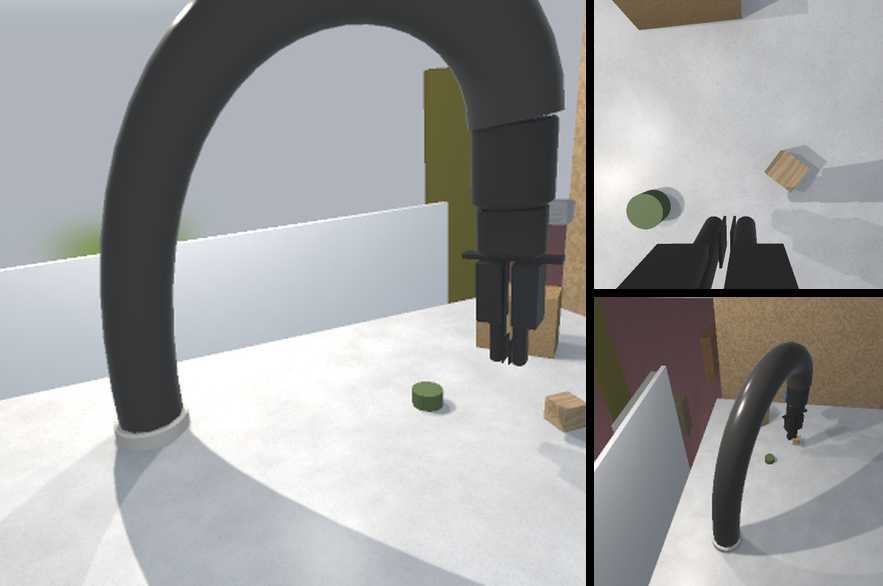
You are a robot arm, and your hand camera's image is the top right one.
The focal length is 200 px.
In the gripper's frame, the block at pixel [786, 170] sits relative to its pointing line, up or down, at 35 millimeters up.
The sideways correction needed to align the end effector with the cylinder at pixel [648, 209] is 87 millimeters to the left.
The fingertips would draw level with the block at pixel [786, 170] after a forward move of 53 millimeters.
